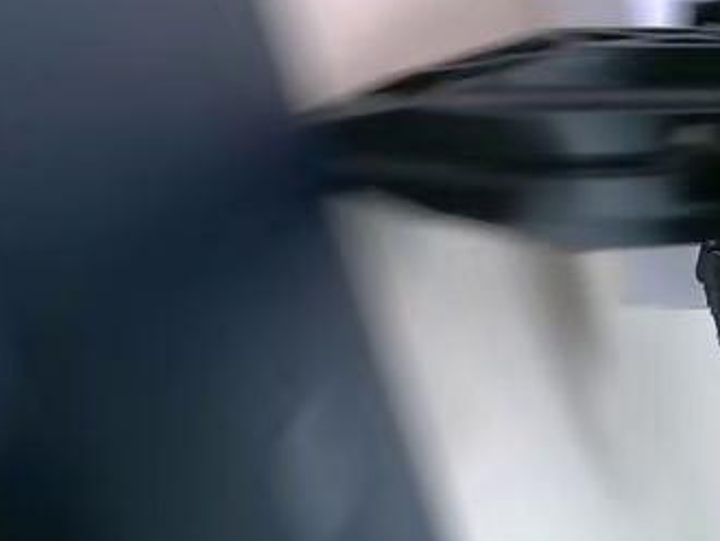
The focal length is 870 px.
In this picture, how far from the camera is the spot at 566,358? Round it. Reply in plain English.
Maybe 8 inches.
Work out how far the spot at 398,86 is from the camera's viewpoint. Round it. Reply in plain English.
It's roughly 5 inches from the lens.
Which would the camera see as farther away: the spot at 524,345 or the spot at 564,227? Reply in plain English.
I'd go with the spot at 524,345.
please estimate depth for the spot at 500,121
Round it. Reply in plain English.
The camera is 4 inches from the spot at 500,121.
